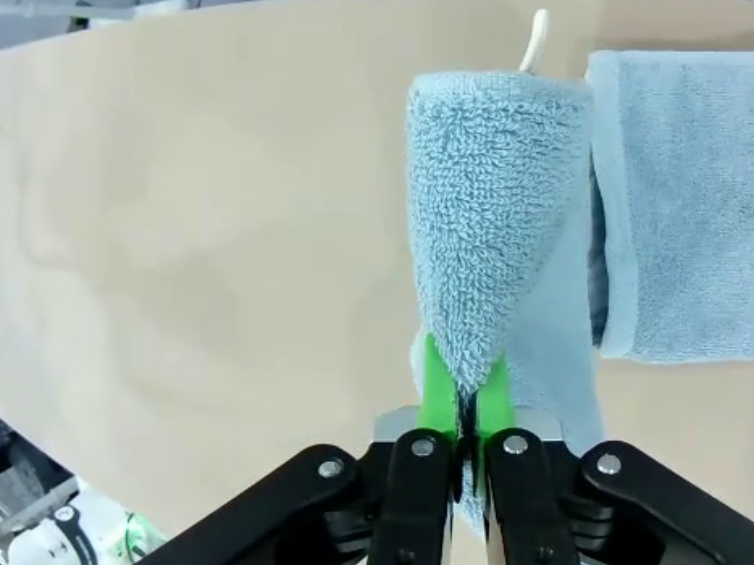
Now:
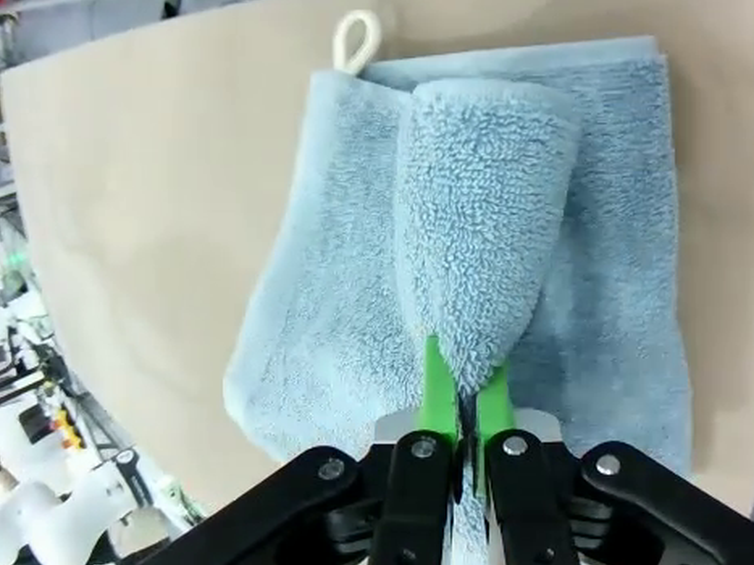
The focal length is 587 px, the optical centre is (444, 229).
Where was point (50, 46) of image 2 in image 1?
out of view
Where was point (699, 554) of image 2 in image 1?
on the gripper
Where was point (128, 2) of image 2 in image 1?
[22, 32]
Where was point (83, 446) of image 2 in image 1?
out of view
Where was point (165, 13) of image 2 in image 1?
hidden
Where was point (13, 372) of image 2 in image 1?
out of view
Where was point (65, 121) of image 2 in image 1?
[76, 109]
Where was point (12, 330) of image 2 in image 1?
out of view
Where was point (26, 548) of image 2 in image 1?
out of view
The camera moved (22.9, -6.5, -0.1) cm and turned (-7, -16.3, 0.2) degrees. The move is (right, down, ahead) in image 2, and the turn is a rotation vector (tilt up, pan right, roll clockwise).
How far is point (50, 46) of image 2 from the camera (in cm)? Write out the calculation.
Match in image 1: out of view, so can't triangulate
Depth ≈ 319.4 cm
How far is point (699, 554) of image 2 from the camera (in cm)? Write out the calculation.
Match in image 1: it moves with the camera, so can't triangulate
Depth ≈ 7.7 cm
